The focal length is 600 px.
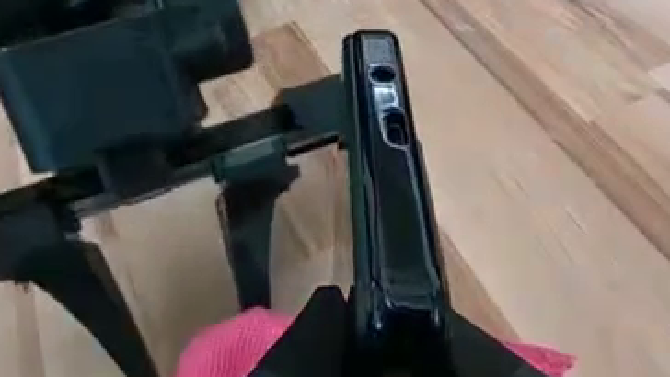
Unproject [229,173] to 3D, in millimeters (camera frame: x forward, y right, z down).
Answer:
(209, -37, -5)

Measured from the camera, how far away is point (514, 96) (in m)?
0.313

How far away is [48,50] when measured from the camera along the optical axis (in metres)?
0.159

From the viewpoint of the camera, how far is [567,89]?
0.310 meters

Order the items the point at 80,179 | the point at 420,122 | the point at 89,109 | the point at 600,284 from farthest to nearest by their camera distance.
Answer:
1. the point at 420,122
2. the point at 600,284
3. the point at 80,179
4. the point at 89,109

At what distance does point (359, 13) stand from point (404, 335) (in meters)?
0.330

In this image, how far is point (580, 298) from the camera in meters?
0.237

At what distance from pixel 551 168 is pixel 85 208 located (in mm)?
202

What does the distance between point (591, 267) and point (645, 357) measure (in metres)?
0.041

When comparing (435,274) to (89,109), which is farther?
(89,109)

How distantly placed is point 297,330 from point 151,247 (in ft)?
0.724

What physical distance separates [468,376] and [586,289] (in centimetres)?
19.0

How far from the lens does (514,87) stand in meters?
0.316

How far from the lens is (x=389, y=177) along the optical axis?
8.8cm

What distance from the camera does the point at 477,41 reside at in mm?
344

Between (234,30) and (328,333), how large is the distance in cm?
11.3

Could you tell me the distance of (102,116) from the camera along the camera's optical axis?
16.5 cm

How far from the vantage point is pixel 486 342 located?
0.262 ft

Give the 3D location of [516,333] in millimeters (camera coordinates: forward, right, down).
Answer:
(232, 70, 57)

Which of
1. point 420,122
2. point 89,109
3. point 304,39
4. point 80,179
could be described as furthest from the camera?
point 304,39

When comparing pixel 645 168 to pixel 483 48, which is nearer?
pixel 645 168

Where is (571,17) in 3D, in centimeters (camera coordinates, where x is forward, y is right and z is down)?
(34.4, 13.3, -9.6)

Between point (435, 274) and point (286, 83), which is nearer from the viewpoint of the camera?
point (435, 274)
